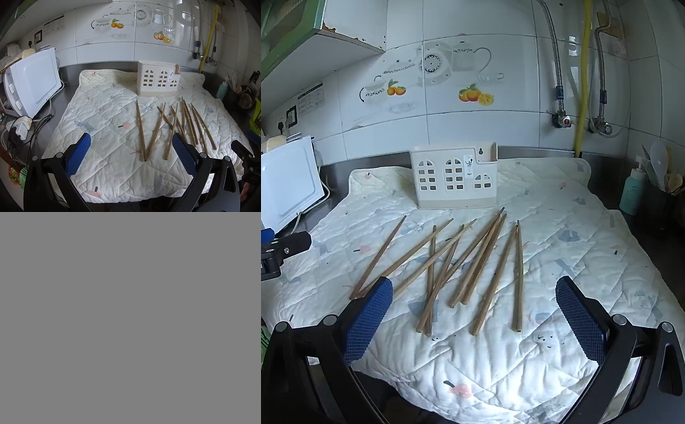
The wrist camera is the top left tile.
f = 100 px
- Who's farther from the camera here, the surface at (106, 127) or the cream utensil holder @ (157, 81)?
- the cream utensil holder @ (157, 81)
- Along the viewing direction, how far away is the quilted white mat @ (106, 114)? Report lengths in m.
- 0.325 m
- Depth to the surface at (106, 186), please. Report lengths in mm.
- 149 mm
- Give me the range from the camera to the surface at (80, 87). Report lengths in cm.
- 48.9 cm
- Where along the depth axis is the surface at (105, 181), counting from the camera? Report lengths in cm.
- 15.8 cm
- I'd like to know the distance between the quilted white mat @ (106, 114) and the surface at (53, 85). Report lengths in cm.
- 36.0 cm
